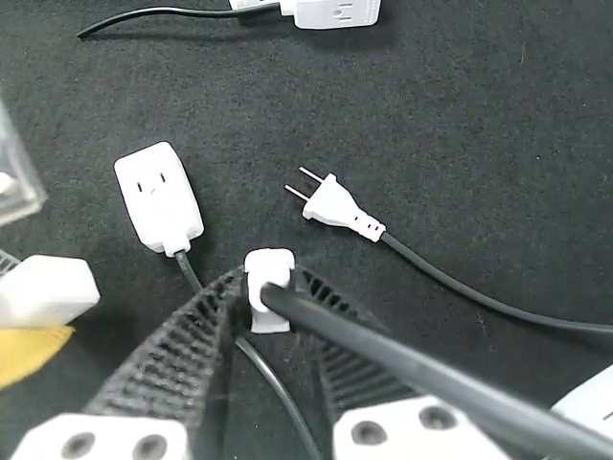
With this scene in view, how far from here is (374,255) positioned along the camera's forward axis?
0.208 meters

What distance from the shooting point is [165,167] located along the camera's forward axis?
8.40 inches

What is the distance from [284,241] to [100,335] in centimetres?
9.8

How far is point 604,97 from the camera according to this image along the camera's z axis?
22.9 cm

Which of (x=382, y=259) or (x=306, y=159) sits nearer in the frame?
(x=382, y=259)

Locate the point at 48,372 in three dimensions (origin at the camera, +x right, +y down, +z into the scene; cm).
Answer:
(-11.6, 6.8, 20.1)

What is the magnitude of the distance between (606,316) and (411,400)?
0.157 m

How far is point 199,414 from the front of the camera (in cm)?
8.1

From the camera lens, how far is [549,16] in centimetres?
25.1

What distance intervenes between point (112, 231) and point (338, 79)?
148 mm

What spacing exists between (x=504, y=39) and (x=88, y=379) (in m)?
0.279

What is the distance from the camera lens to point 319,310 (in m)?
0.099

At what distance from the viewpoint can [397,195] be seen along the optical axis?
0.718ft

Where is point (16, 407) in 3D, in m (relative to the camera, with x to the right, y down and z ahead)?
(-0.129, 0.083, 0.197)

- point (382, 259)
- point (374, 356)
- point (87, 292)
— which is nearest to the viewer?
point (374, 356)

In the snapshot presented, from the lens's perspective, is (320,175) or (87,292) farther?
(320,175)

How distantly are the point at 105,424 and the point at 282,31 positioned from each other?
9.55 inches

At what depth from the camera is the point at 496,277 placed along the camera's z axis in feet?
0.656

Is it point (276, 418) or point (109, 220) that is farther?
point (109, 220)

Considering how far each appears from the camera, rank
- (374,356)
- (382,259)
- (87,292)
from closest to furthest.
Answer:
(374,356)
(87,292)
(382,259)

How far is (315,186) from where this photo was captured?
224 millimetres

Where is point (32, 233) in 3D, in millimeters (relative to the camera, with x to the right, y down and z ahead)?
(-140, 5, 228)

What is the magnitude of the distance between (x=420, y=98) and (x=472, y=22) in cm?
6.1
